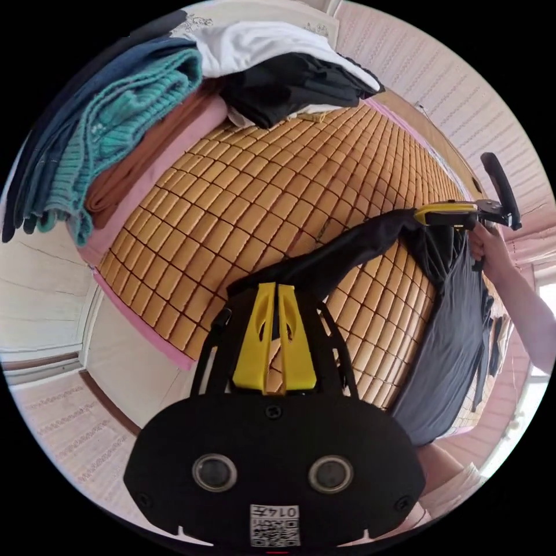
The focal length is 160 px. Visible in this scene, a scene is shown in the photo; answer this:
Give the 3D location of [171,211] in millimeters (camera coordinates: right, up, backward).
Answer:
(-165, 108, -198)

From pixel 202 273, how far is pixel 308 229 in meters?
0.157

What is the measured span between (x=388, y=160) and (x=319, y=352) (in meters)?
0.480

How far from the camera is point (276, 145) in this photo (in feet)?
0.780

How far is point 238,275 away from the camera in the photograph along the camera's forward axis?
20.2 centimetres

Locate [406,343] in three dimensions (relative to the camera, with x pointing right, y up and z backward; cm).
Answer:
(23.4, -11.2, -23.9)

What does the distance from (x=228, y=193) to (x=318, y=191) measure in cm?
14.1

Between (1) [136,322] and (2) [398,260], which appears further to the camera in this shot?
(2) [398,260]

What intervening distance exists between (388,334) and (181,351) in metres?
0.316

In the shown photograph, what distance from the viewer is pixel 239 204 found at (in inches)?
8.40

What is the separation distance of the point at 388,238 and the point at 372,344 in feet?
0.569

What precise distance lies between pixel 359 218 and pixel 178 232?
283 mm

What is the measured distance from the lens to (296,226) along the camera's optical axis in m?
0.222

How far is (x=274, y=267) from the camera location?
20.5 cm

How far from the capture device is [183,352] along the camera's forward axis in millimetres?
182

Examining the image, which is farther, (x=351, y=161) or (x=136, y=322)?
(x=351, y=161)

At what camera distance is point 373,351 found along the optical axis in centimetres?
22.3

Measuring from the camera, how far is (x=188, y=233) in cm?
19.9

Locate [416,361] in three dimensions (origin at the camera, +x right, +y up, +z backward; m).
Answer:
(0.279, -0.160, -0.241)

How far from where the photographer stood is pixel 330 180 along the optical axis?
0.242 metres
